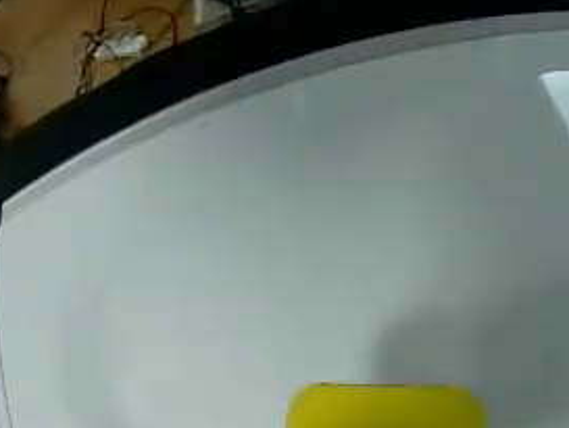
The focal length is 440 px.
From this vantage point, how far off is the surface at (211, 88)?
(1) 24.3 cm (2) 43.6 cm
(1)
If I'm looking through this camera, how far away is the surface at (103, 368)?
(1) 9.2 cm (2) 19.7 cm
(2)
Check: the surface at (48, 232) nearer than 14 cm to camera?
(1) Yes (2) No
(2)
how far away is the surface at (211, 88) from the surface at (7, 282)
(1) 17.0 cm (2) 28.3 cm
(1)
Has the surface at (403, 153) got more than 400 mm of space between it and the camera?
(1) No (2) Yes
(1)
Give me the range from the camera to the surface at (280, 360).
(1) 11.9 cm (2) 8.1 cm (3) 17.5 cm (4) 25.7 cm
(3)
